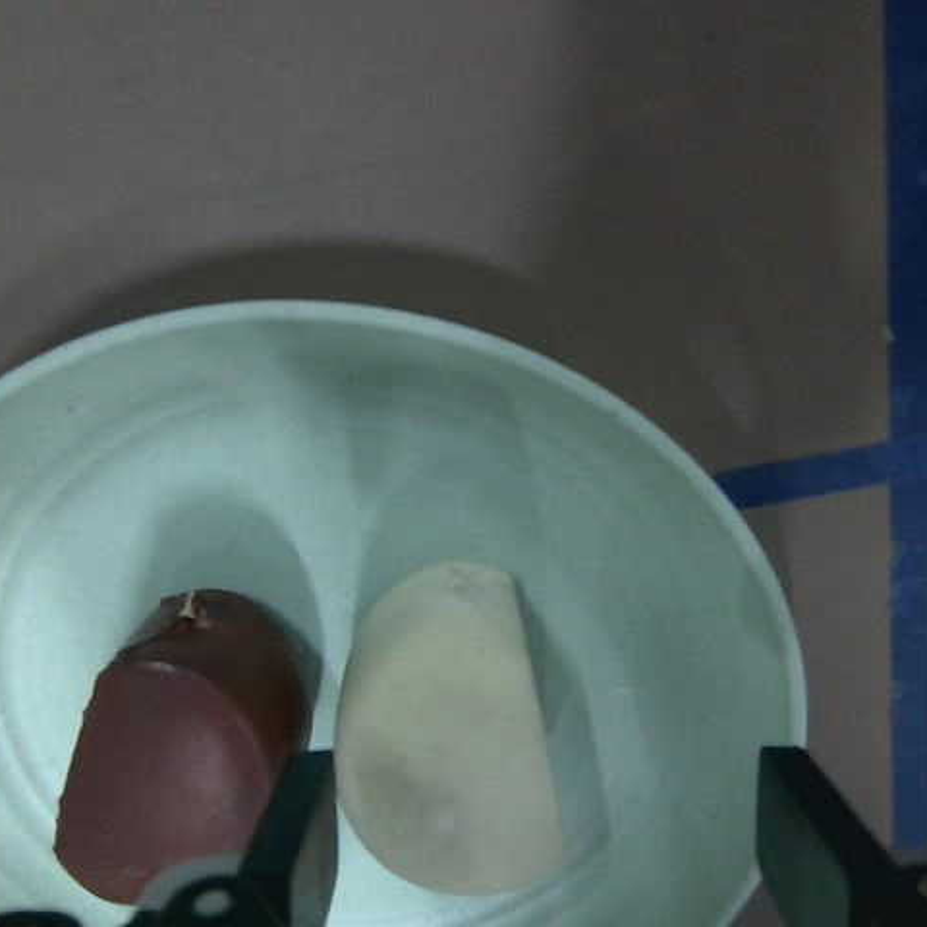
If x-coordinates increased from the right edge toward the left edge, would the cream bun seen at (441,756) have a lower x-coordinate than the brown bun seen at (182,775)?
yes
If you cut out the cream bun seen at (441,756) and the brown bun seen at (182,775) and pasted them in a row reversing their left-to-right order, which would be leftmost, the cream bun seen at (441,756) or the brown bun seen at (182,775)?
the cream bun
